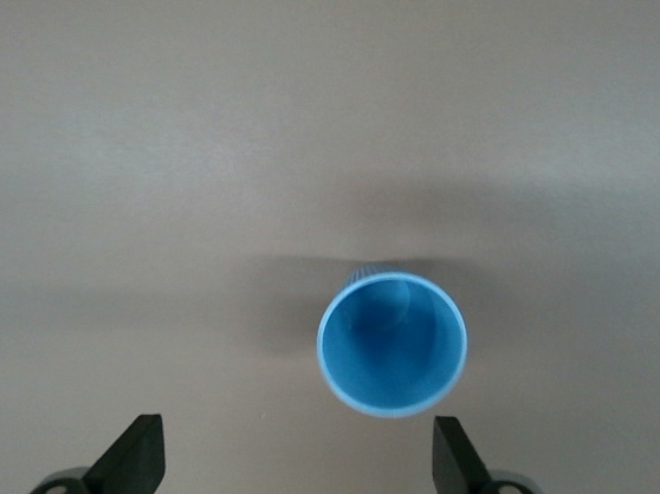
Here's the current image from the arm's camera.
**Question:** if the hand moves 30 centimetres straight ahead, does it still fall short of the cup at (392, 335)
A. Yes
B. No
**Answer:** B

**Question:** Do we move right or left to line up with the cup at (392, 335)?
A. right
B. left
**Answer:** A

